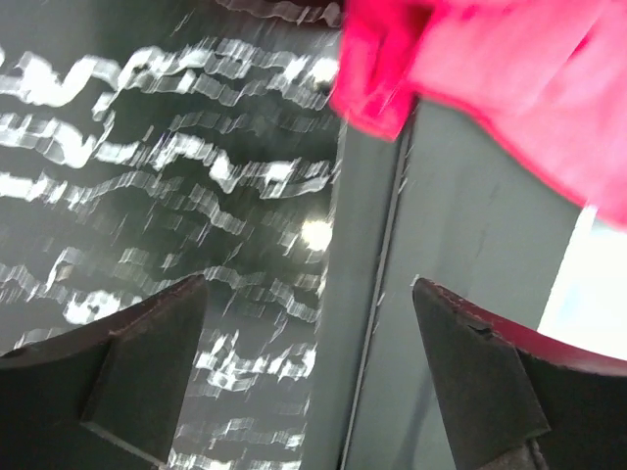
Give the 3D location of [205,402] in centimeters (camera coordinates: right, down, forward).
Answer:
(-9.5, 14.3, 33.0)

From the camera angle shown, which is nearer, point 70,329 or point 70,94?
point 70,94

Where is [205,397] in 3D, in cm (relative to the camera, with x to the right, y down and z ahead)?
(-9.5, 13.7, 32.8)

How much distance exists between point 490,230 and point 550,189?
0.145 feet

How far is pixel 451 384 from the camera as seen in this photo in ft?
0.366

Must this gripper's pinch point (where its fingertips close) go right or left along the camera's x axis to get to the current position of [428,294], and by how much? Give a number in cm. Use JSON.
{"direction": "right", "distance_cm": 4.2}

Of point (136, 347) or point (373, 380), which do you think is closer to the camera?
point (136, 347)

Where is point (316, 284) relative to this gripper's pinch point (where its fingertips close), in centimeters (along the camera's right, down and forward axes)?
(0.3, 1.5, 13.4)

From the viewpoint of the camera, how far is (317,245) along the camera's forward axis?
0.891ft

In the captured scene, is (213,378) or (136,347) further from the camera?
(213,378)

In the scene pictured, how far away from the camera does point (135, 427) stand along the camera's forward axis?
92mm

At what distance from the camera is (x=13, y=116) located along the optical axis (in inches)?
9.96

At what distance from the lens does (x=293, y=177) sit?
25.6 cm

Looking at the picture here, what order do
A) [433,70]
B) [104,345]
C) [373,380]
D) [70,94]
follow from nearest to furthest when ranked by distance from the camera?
[104,345]
[433,70]
[70,94]
[373,380]

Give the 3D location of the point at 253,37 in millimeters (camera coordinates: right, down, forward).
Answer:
(-37, -121, 227)

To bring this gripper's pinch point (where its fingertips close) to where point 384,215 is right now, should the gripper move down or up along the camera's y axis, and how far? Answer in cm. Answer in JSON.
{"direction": "up", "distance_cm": 3.5}

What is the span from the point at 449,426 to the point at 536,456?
0.044 m

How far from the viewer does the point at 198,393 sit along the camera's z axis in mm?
326

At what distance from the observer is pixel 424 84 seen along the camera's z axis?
0.199m

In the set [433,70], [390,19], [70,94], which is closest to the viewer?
[433,70]

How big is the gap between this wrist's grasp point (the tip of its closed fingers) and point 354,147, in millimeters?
128

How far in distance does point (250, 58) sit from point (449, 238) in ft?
0.569

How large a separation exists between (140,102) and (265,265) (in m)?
0.137

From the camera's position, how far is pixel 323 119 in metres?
0.242

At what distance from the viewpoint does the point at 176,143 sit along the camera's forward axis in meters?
0.253

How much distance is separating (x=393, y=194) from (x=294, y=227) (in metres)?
0.071

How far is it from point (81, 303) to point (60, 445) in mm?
274
